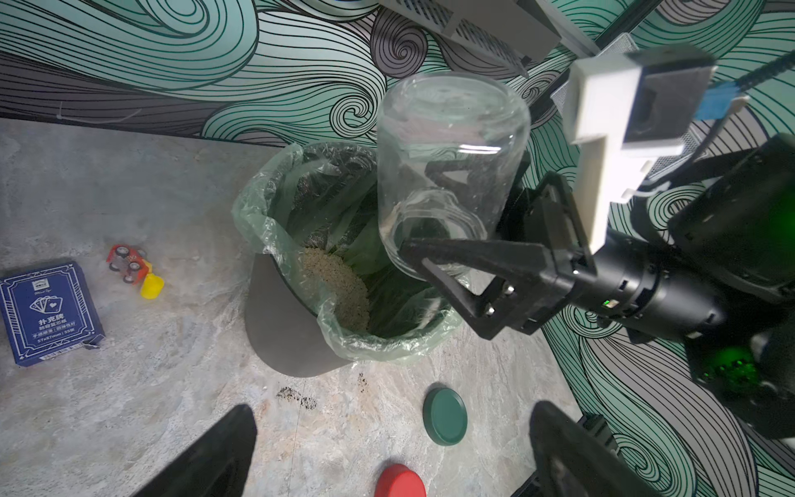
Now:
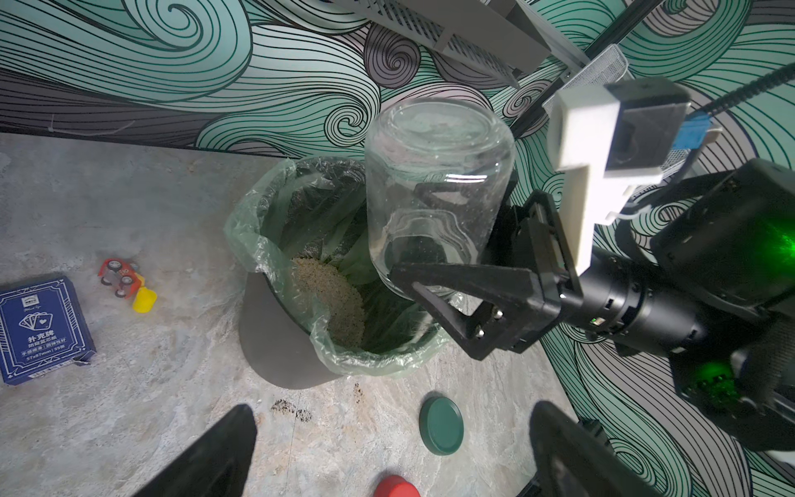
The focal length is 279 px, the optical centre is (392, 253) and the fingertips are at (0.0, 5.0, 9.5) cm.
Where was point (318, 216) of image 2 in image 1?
[324, 203]
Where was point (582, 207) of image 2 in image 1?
[598, 181]
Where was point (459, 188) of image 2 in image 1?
[471, 163]
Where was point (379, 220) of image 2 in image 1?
[390, 195]
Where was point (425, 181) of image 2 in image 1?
[437, 158]
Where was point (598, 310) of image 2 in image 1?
[611, 292]
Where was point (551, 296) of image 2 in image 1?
[565, 271]
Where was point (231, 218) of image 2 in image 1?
[239, 200]
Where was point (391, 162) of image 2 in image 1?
[404, 134]
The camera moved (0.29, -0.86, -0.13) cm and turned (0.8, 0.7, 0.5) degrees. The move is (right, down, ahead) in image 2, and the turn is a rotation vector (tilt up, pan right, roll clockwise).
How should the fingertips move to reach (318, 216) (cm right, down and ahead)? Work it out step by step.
Match in image 1: (324, 203)
Lens distortion: small
With the camera's turn undone = (324, 203) rotated by (-0.8, -0.7, -0.5) degrees = (320, 207)
Disparity in y = 207 − 216 = -9 px, too small to triangulate
Estimated depth ≈ 31.1 cm
Right of the camera ≈ -8.2 cm
Down from the camera ≈ -3.9 cm
From the fingertips = (right, down, depth) − fingertips = (-8.2, -3.9, 31.1) − (0.0, 5.0, 9.5) = (-8.2, -8.9, 21.6) cm
Between the fingers? no
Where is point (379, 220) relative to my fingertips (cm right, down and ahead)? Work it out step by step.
Match in image 1: (390, 195)
Lens distortion: small, but non-square pixels can throw off triangulation
Estimated depth ≈ 17.1 cm
Right of the camera = (x − centre x) × depth / focal length = (379 − 392) × 17.1 / 279 = -0.8 cm
Down from the camera = (y − centre y) × depth / focal length = (220 − 253) × 17.1 / 279 = -2.0 cm
From the fingertips = (right, down, depth) − fingertips = (-0.8, -2.0, 17.1) − (0.0, 5.0, 9.5) = (-0.8, -7.0, 7.6) cm
Between the fingers? no
